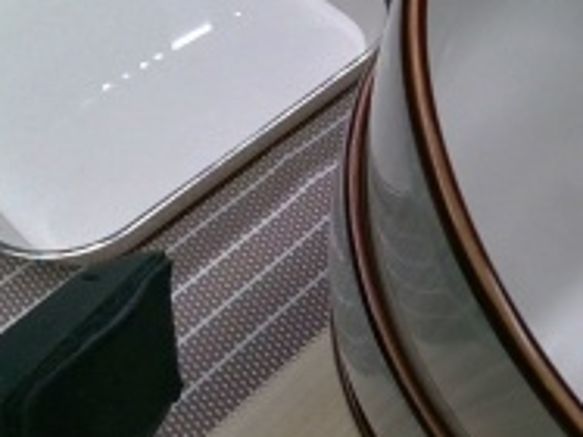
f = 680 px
Operator: how far away is the point at (425, 323) from the camera in this shot
Robot: 7.3 cm
Operator: Camera-wise, the point at (226, 92) or the point at (269, 429), which is closer?
Robot: the point at (269, 429)
Operator: Depth reading at the point at (413, 1)?
Robot: 7.5 cm
Operator: The point at (297, 213) or the point at (366, 276): which one is nearer the camera?
Robot: the point at (366, 276)
Operator: Tell me if the point at (148, 110) is nearer to the camera than 10 cm. True or false?
Robot: false
